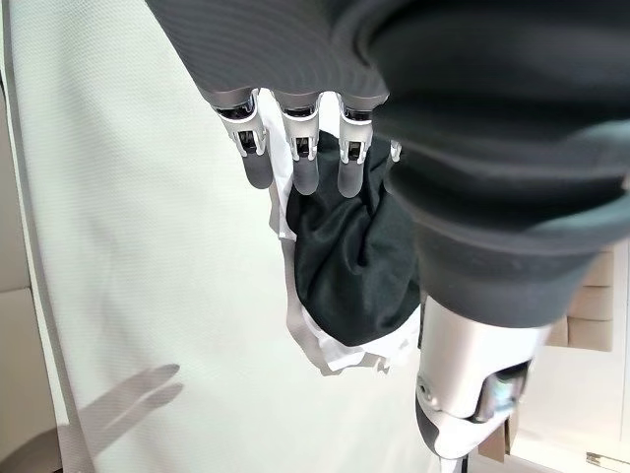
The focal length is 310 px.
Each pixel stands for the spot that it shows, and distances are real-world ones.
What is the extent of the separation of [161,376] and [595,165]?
0.353m

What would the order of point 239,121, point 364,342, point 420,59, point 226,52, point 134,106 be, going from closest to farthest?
point 420,59
point 226,52
point 239,121
point 134,106
point 364,342

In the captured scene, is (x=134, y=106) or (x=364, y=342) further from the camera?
(x=364, y=342)

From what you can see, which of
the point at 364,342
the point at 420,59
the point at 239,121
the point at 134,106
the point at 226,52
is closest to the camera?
the point at 420,59

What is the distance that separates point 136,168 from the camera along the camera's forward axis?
0.289 metres

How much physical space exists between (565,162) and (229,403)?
35.3 cm

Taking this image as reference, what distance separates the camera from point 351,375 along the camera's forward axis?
0.436 meters

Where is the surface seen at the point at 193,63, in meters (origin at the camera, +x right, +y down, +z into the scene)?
(-0.033, -0.048, 0.078)

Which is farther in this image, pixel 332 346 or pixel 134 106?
pixel 332 346

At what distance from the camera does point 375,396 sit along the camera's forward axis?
0.481m

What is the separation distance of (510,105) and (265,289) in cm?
31.6

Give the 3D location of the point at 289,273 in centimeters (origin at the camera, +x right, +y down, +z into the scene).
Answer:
(-3.9, 2.1, 35.6)

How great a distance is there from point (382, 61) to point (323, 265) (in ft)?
0.944

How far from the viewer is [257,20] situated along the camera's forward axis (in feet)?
0.194

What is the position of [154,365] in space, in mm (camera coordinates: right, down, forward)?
(-166, 108, 302)

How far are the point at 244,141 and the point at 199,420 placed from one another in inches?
11.59

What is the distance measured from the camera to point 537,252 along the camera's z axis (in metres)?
0.049

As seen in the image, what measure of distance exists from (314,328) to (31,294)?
30.3 cm

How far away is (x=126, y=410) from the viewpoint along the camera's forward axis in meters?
0.309

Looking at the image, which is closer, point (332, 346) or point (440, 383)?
point (440, 383)

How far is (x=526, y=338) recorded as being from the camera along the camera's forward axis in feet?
0.202

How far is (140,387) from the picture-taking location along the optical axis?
305 millimetres

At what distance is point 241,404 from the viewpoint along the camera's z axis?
33.0 centimetres
